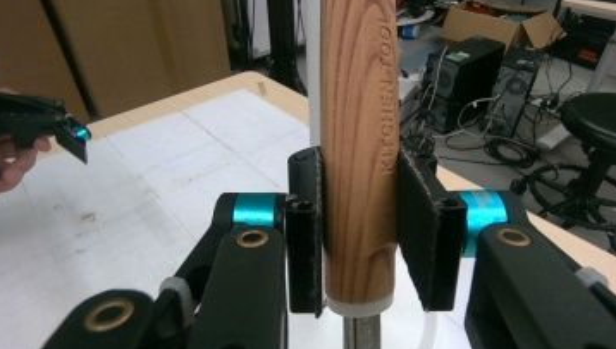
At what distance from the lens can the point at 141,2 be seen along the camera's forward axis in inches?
66.32

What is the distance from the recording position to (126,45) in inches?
67.79

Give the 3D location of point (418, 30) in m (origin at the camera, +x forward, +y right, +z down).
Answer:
(2.861, 0.869, -1.131)

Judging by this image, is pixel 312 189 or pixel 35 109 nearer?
pixel 312 189

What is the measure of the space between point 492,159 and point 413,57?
42.38 inches

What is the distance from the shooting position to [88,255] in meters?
0.415

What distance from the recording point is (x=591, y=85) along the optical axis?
158.5 cm

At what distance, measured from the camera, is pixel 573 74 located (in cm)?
224.2

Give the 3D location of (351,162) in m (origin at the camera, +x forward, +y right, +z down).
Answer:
(0.093, 0.011, -0.003)

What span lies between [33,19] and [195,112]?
4.472ft

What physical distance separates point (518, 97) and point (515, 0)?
1646mm

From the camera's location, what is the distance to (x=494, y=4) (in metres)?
2.461

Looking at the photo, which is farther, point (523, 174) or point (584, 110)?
point (523, 174)

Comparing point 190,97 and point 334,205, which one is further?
point 190,97

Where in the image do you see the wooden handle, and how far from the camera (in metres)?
[360, 86], 0.090 metres

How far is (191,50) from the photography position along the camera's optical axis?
6.396 ft

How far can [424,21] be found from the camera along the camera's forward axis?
287.9 cm

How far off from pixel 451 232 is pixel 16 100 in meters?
0.420
